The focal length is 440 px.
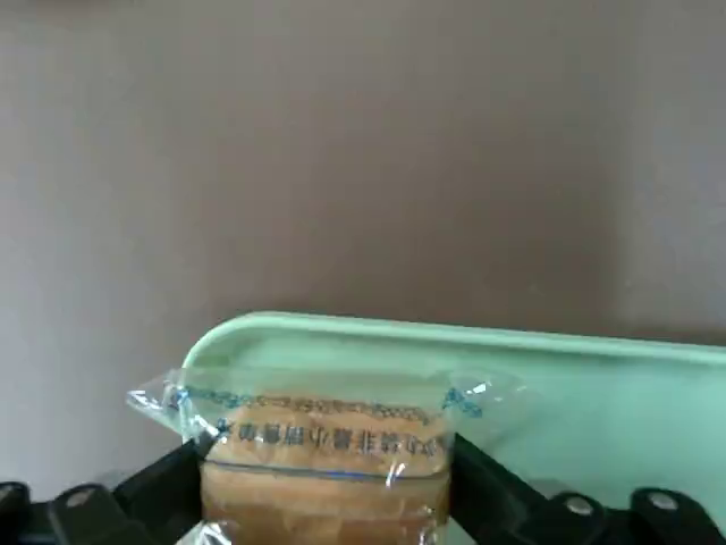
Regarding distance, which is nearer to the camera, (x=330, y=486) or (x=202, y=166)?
(x=330, y=486)

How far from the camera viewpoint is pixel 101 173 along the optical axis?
146mm

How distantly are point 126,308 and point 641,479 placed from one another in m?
0.19

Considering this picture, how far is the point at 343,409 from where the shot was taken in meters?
0.11

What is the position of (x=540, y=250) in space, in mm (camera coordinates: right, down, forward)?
(52, -8, 131)

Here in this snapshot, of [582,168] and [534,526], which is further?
[582,168]

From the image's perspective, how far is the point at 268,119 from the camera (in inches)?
5.23

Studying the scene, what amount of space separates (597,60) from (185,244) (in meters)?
0.14

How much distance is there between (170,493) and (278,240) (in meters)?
0.08

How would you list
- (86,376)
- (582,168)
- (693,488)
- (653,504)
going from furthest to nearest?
(86,376), (693,488), (582,168), (653,504)

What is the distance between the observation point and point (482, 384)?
143 millimetres

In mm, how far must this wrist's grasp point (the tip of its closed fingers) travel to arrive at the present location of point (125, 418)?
88

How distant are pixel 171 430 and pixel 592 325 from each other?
15.7cm

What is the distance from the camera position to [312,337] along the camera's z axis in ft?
0.48

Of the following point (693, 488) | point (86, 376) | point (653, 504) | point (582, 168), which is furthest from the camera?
point (86, 376)

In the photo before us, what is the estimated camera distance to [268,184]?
0.454 ft

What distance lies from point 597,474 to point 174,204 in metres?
0.17

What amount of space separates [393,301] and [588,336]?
62 mm

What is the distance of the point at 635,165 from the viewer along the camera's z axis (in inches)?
4.76

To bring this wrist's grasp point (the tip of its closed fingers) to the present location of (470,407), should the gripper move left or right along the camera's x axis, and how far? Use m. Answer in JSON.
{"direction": "right", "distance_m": 0.043}

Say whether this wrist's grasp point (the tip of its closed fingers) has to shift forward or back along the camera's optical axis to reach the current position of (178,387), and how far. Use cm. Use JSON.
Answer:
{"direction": "back", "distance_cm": 2.6}

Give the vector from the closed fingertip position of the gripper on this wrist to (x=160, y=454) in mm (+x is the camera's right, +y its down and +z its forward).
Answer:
(-74, 20, 19)

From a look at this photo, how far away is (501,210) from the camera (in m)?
0.13

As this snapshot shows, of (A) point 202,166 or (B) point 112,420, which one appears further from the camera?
(B) point 112,420

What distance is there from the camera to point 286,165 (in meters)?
0.14

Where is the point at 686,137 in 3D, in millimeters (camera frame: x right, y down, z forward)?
(87, -38, 117)

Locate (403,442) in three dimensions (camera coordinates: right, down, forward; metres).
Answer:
(0.009, 0.039, 0.105)
